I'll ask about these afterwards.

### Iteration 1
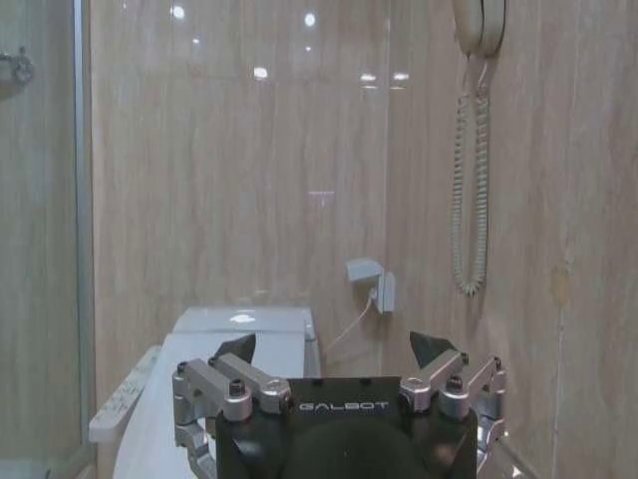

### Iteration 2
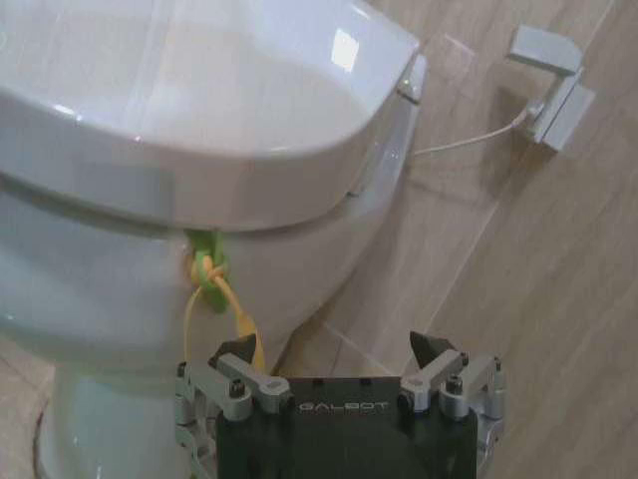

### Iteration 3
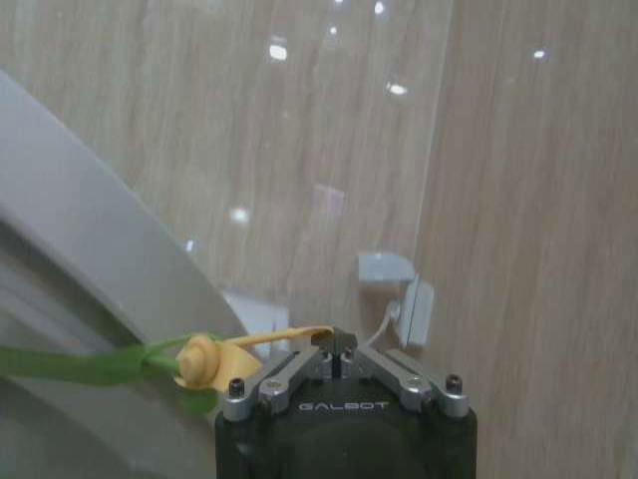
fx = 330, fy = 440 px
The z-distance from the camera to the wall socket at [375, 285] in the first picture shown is 114.2 centimeters.
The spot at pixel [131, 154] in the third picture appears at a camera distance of 70.9 centimeters.
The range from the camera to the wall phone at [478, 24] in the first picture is 49.3 centimeters.
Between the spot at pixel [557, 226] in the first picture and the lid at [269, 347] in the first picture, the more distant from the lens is the lid at [269, 347] in the first picture.
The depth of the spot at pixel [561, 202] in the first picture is 36.6 centimeters.
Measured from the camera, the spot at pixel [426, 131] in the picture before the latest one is 66.3 centimeters away.
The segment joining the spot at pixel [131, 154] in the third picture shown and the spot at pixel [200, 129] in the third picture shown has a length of 15.9 centimeters.
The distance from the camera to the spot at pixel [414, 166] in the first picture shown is 88.5 centimeters.
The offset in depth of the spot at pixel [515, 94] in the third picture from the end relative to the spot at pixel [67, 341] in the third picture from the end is -63.4 centimeters.
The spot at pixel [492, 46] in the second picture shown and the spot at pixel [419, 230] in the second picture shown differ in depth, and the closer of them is the spot at pixel [492, 46] in the second picture shown.
